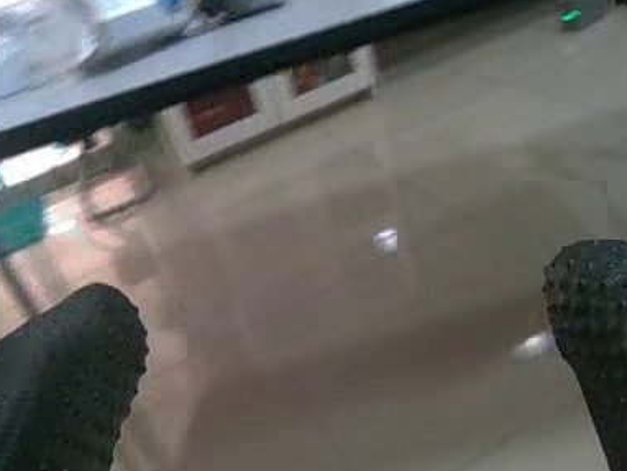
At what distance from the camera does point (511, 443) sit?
945mm

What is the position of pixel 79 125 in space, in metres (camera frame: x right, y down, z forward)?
(-0.203, -0.094, 0.580)

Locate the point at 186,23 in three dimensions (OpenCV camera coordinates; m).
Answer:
(-0.123, -0.203, 0.653)

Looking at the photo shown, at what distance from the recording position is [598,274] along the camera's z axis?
96 millimetres

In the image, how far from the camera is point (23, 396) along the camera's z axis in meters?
0.070

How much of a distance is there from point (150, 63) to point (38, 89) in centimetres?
12.2

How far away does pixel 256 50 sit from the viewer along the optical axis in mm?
565

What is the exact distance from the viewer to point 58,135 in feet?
1.911

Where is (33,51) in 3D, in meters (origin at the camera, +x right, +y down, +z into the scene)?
(-0.270, -0.177, 0.647)

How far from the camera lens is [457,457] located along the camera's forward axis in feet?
3.135

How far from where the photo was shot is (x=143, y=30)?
2.053 feet

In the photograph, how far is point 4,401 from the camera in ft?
0.227

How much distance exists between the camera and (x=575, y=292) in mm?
99

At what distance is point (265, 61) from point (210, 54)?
5.2 cm
